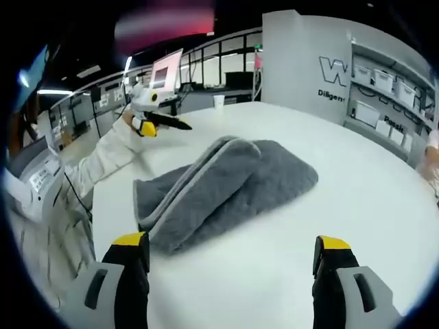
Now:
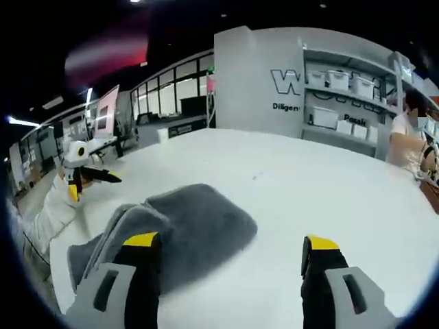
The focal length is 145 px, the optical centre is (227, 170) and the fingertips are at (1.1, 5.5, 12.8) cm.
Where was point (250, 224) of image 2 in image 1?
[314, 174]
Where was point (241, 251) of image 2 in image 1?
[308, 193]
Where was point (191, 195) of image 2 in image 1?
[268, 146]
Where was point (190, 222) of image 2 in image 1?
[272, 163]
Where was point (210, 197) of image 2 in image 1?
[283, 150]
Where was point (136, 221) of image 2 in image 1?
[239, 149]
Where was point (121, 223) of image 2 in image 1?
[224, 150]
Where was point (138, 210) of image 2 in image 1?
[241, 141]
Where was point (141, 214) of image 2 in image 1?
[243, 144]
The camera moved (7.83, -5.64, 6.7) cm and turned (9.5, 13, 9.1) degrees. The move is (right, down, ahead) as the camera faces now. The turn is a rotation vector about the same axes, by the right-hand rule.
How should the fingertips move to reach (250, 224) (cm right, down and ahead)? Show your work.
Same point in image 1: (314, 174)
Lens distortion: too large to triangulate
Estimated depth ≈ 22.7 cm
Right of the camera ≈ 3.7 cm
Down from the camera ≈ 9.0 cm
Offset = (right, down, depth) - fingertips = (3.7, 9.0, 22.7) - (1.1, 5.5, 12.8) = (2.6, 3.5, 9.9) cm
Would closing now pinch that exact spot? no
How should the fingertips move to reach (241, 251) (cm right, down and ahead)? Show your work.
Same point in image 1: (308, 193)
Lens distortion: too large to triangulate
Estimated depth ≈ 19.8 cm
Right of the camera ≈ 2.1 cm
Down from the camera ≈ 12.4 cm
Offset = (right, down, depth) - fingertips = (2.1, 12.4, 19.8) - (1.1, 5.5, 12.8) = (1.0, 6.9, 7.0) cm
Would closing now pinch that exact spot? no
